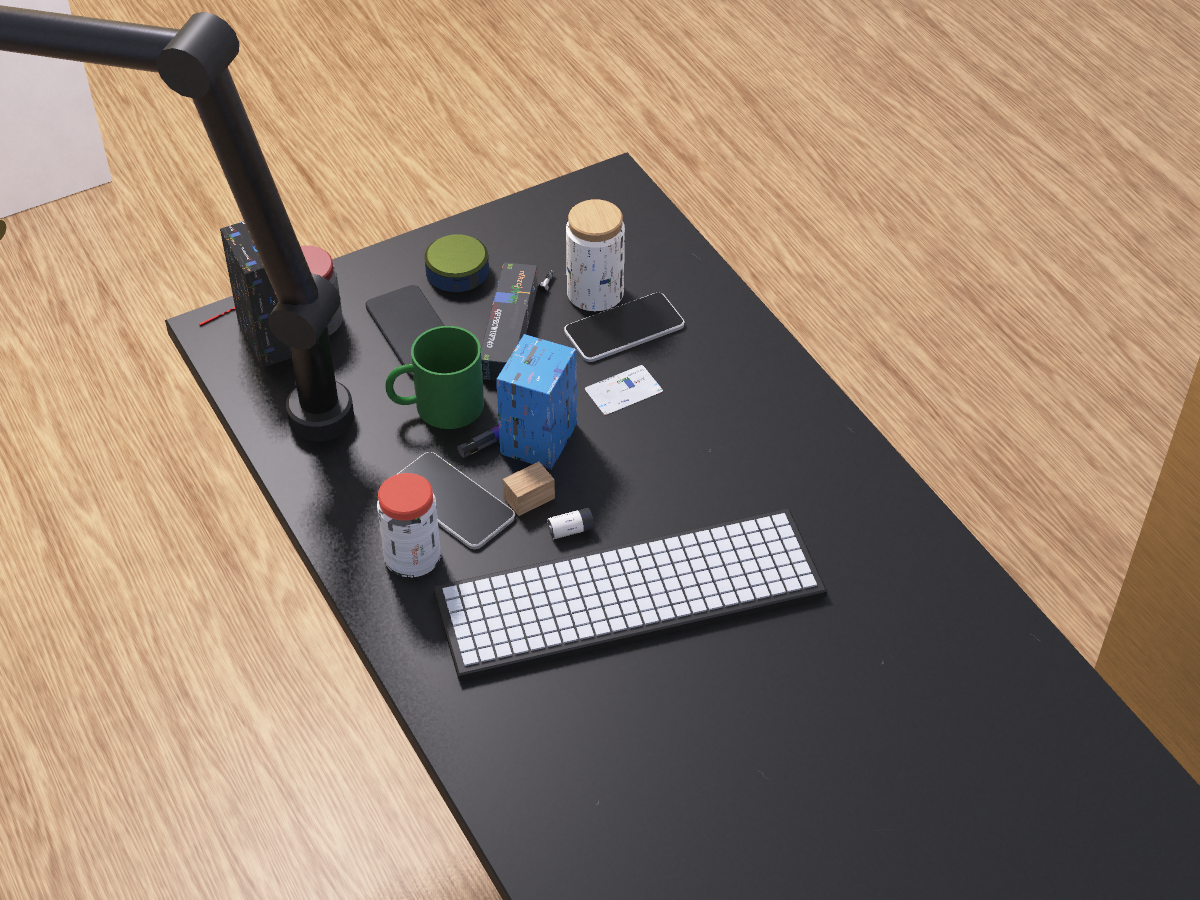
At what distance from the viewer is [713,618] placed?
7.054 ft

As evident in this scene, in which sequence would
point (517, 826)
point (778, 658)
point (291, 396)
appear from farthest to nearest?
point (291, 396)
point (778, 658)
point (517, 826)

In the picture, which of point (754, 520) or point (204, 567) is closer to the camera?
point (754, 520)

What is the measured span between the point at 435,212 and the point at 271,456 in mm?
1760

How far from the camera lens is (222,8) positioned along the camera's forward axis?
4.498 m

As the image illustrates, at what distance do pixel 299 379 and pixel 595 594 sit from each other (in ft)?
1.489

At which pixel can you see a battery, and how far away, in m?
(479, 442), 2.321 m

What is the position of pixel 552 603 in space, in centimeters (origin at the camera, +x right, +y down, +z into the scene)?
(-5.4, 17.5, 215.8)

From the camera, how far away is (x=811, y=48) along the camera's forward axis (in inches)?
173.15

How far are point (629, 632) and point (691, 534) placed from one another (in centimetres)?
15.9

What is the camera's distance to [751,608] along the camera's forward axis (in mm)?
2157

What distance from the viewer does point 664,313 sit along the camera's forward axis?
2485 mm

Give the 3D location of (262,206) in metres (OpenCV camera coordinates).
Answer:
(-0.374, -0.270, 2.097)

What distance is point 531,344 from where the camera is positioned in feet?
7.443

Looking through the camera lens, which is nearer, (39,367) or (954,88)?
(39,367)

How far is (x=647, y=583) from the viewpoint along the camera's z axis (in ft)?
7.136

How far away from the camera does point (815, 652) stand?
2131 mm

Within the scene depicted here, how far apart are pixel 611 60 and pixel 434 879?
2.128 m
